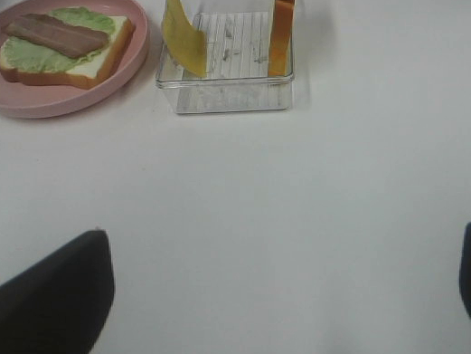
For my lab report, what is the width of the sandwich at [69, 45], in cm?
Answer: About 13.2cm.
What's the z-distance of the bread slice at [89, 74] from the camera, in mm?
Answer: About 477mm.
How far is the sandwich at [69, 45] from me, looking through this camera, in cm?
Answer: About 49.6cm.
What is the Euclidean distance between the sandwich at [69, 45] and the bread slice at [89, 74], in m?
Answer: About 0.049m.
